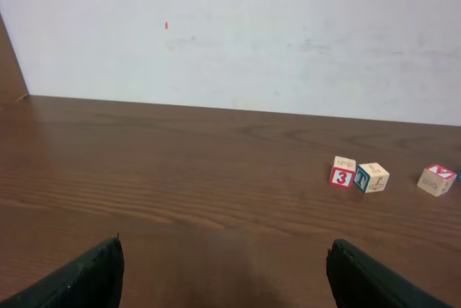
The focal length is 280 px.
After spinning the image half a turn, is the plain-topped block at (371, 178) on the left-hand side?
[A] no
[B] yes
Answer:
B
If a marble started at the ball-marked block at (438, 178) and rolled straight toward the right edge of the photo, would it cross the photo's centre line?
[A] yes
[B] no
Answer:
B
